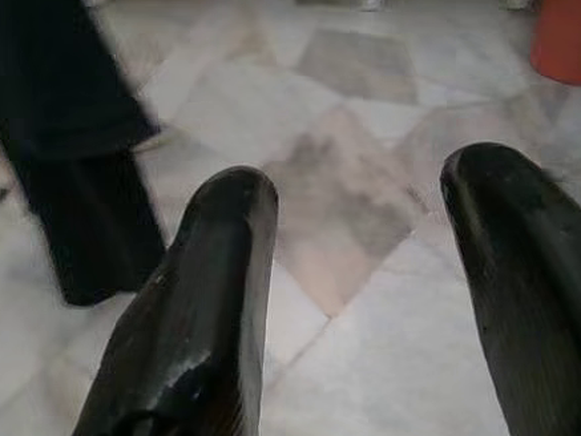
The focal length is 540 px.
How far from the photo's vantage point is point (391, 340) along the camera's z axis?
0.816m

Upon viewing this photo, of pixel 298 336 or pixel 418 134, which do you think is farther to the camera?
pixel 418 134

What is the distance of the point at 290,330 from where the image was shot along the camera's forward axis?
0.826 m

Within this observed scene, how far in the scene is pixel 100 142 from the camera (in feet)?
1.262

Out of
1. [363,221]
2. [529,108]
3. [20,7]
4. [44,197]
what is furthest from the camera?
[529,108]

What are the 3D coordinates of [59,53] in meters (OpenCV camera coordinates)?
(-0.149, -0.106, 0.340)

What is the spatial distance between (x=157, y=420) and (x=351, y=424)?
2.337 feet

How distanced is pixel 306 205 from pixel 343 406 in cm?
37.1

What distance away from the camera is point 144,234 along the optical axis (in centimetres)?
57.5

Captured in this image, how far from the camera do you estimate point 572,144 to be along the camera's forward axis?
108.2cm

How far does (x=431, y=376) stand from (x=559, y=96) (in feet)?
2.467

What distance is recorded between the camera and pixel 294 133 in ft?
3.605

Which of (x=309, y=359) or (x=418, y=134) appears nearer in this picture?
(x=309, y=359)

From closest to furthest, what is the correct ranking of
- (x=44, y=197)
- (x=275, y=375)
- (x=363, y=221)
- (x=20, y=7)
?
(x=20, y=7) → (x=44, y=197) → (x=275, y=375) → (x=363, y=221)

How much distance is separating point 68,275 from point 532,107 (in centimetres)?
100.3

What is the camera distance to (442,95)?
1.181 meters

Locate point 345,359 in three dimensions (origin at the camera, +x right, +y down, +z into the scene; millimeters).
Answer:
(81, 211, 796)

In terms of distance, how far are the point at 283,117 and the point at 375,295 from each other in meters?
0.457

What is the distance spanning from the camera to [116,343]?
0.278 feet

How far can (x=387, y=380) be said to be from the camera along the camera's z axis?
0.776 metres

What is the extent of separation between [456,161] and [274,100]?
1.093 meters

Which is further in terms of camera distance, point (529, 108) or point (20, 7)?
point (529, 108)

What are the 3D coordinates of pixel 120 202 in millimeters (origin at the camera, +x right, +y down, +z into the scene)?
(-167, -15, 519)
